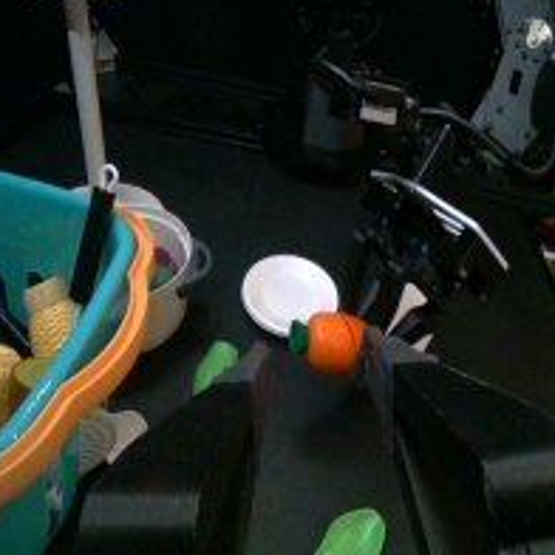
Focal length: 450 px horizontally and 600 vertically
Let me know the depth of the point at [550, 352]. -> ~479 millimetres
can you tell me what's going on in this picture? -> a gripper's black jaws are near an orange toy vegetable, with a white plate, a white pot, some green toy pieces and a teal and orange basket around it on a black surface.
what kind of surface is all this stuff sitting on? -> a flat black surface
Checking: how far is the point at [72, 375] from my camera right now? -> ~245 millimetres
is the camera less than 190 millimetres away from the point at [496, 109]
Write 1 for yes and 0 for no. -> 0
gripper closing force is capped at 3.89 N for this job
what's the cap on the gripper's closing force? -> the closing force is capped at 3.89 N.
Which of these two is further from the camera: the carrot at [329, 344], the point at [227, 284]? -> the point at [227, 284]
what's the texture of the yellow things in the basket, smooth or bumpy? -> bumpy
